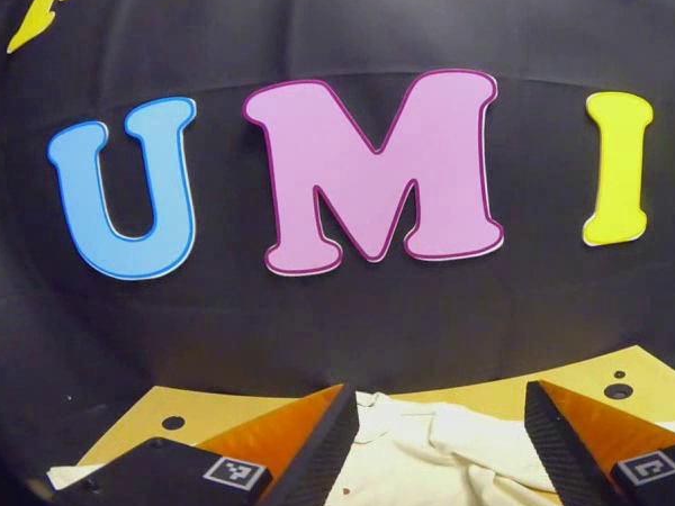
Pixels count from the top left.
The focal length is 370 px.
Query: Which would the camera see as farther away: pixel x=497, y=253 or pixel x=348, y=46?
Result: Pixel x=497, y=253
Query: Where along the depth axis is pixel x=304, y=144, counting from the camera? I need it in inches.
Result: 19.5 inches
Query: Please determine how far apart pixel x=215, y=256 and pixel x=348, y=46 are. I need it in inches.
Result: 16.4 inches
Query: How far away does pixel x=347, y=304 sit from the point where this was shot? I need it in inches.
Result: 23.0 inches
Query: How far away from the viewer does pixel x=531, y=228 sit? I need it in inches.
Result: 20.2 inches
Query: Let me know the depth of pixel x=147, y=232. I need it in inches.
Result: 21.8 inches
